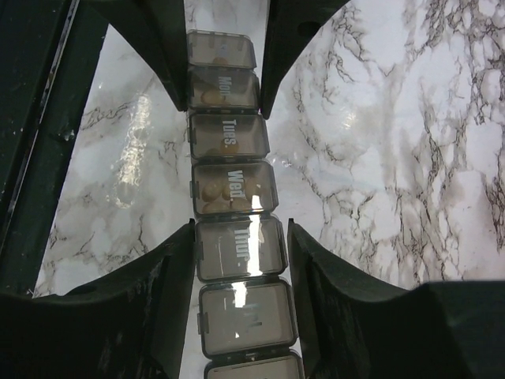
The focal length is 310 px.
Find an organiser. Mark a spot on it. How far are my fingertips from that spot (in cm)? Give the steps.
Where the fingertips would meet: at (241, 232), depth ≈ 14.9 cm
Organiser: at (241, 248), depth ≈ 13.4 cm
Ahead = object depth − fingertip depth = 13.4 − 14.9 = -1.5 cm
Right of the fingertips ≈ 0.0 cm
Down from the fingertips ≈ 0.5 cm
Straight-line distance = √(ahead² + right² + down²) = √((-1.5)² + 0.0² + 0.5²) = 1.6 cm
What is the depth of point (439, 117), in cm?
29.5
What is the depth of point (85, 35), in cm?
25.1
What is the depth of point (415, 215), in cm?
27.3
